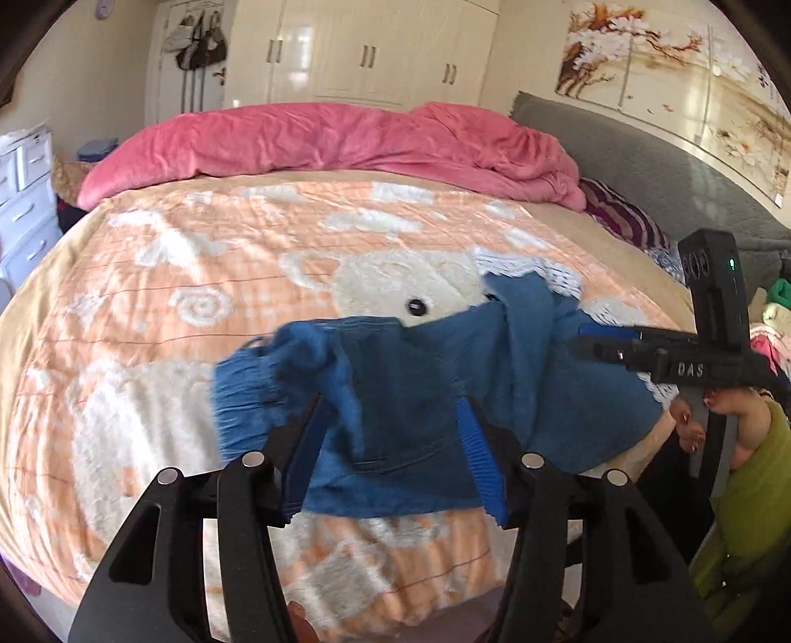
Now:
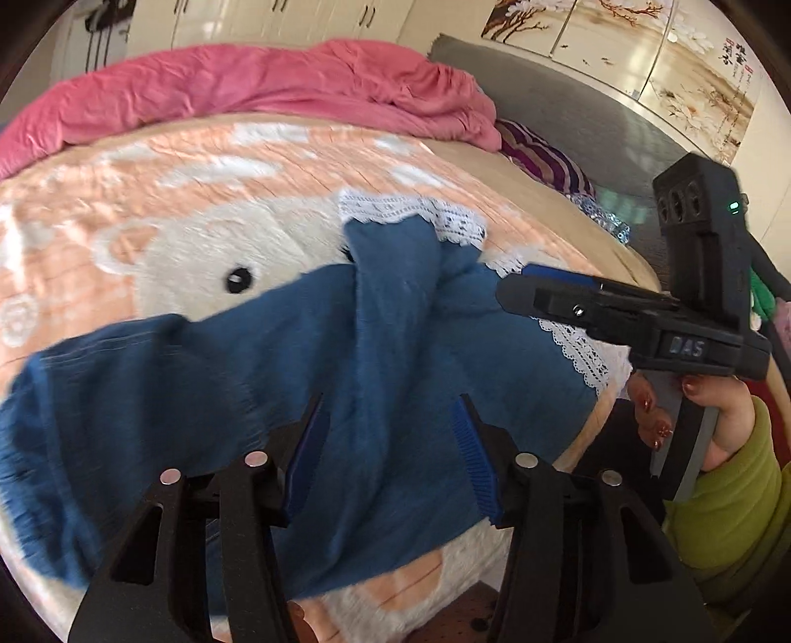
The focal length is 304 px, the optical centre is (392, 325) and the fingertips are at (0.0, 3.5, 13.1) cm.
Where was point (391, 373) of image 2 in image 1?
[532, 375]
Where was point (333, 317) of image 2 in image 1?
[496, 334]
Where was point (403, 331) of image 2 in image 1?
[536, 349]
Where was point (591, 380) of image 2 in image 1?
[659, 396]
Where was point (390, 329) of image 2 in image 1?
[528, 347]
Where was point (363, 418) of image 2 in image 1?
[519, 397]
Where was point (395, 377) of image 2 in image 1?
[534, 379]
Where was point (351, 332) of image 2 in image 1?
[506, 344]
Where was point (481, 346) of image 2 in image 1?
[583, 366]
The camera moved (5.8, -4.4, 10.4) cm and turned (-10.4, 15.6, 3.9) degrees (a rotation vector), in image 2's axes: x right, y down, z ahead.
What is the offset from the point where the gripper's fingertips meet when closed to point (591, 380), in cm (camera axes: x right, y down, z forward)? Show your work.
Same point in image 1: (659, 396)
Lens distortion: too large to triangulate
Depth ≈ 26.3 cm
Right of the camera ≈ 20.7 cm
Down from the camera ≈ 5.6 cm
Offset = (right, down, depth) - fingertips = (20.7, 5.6, 26.3) - (0.0, 3.5, 13.1) = (20.7, 2.1, 13.2) cm
Between the fingers? no
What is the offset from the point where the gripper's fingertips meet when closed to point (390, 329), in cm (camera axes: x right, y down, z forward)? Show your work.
Same point in image 1: (528, 347)
Lens distortion: too large to triangulate
Depth ≈ 20.0 cm
Right of the camera = (x - centre x) × depth / focal length = (390 - 392) × 20.0 / 304 = -0.1 cm
Down from the camera = (y - centre y) × depth / focal length = (329 - 325) × 20.0 / 304 = 0.3 cm
Offset = (right, down, depth) - fingertips = (-0.1, 0.3, 20.0) - (0.0, 3.5, 13.1) = (-0.1, -3.2, 6.9) cm
Between the fingers? no
